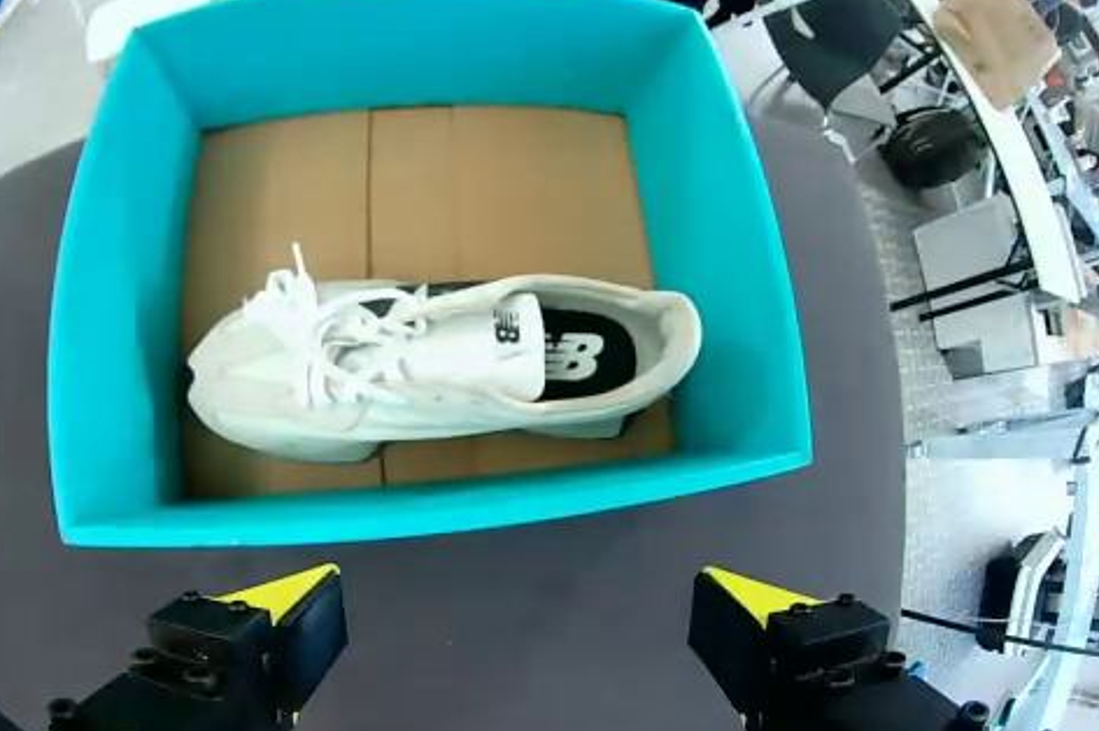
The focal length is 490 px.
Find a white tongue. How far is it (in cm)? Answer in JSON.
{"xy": [492, 350], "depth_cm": 22.5}
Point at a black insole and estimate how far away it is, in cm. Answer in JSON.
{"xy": [590, 350], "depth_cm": 27.4}
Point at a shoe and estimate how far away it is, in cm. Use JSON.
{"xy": [327, 371], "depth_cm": 22.2}
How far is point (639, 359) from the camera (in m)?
0.27
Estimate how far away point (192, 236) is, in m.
0.29
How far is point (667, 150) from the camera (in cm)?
31.3
